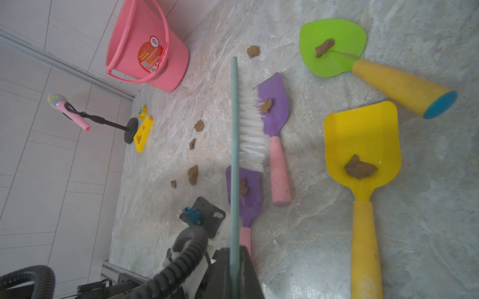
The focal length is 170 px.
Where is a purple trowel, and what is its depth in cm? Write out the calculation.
Position in the image: (272, 87)
Edges: (270, 77), (287, 205)
Apparent span = √((287 − 270)² + (205 − 77)²) = 129 px
True span ≈ 20.2 cm
Distance = focal length × true span ÷ apparent span = 170 × 20.2 ÷ 129 = 26.6 cm
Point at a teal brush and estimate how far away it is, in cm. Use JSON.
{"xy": [247, 121], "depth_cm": 11.9}
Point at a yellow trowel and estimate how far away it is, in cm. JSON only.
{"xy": [361, 133], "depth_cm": 19.8}
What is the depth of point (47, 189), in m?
0.612
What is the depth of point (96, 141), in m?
0.750
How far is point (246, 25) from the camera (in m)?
0.386
